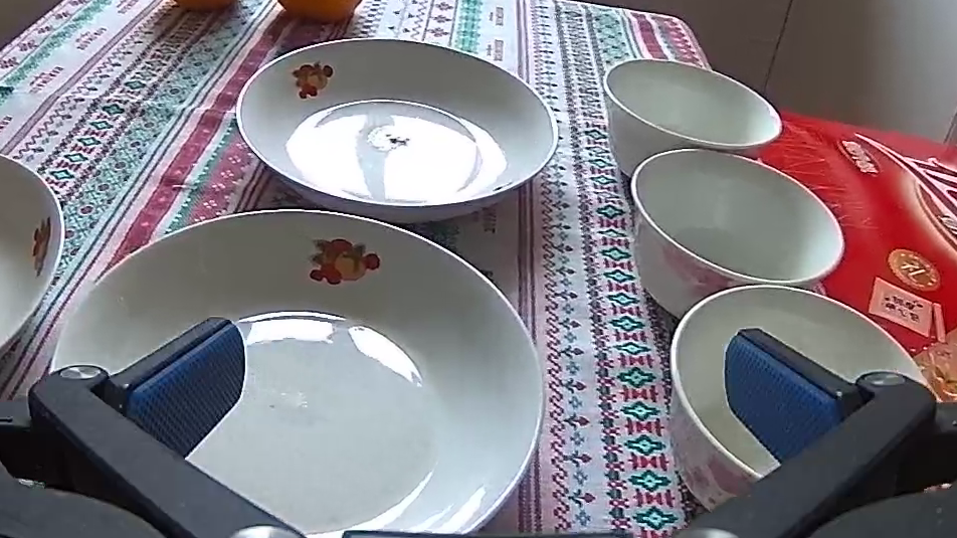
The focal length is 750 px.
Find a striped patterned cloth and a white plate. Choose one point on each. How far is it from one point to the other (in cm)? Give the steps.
Striped patterned cloth: at (119, 91), depth ≈ 45.5 cm
White plate: at (403, 132), depth ≈ 45.1 cm
Offset in the image plane ≈ 19.6 cm
Depth offset = 45.5 − 45.1 = 0.4 cm
Distance = √(offset in the image plane² + depth offset²) = √(19.6² + 0.4²) = 19.6 cm
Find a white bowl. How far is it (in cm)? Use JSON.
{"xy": [716, 218], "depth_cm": 38.7}
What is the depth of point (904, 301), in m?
0.403
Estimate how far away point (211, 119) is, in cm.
44.1
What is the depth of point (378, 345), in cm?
30.6
